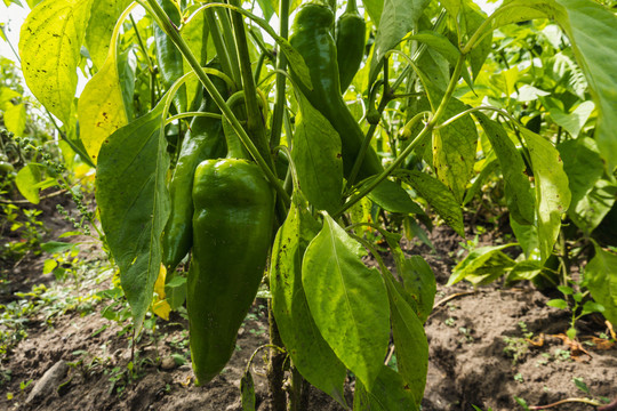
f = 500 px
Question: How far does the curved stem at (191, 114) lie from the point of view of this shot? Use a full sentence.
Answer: From where the picture was taken, the curved stem at (191, 114) is about 30.3cm away.

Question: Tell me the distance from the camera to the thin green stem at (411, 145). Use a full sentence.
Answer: The thin green stem at (411, 145) appears at a camera distance of 30.2cm.

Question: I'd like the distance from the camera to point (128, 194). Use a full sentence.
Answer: From the viewpoint of this photo, point (128, 194) is 26.6cm away.

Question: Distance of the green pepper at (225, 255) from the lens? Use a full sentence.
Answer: The green pepper at (225, 255) sits 29.7cm from the camera.

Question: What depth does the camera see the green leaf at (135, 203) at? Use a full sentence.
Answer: The scene depth at the green leaf at (135, 203) is 26.5cm.

